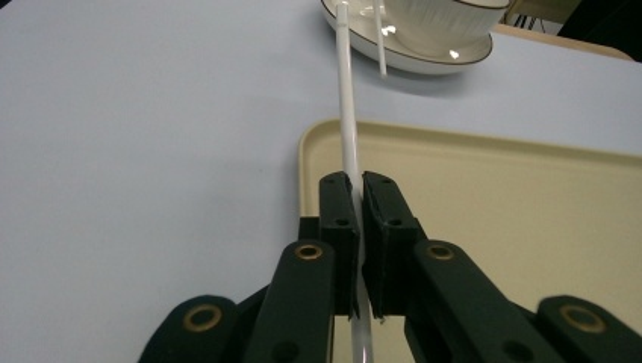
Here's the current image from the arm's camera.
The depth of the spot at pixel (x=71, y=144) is 18.4 cm.
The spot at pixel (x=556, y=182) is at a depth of 25.4 cm.
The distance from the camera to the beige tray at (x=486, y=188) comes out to 23.2 cm.
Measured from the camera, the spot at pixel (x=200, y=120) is 21.8 cm away.
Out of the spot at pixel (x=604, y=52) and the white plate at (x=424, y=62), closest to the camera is the white plate at (x=424, y=62).
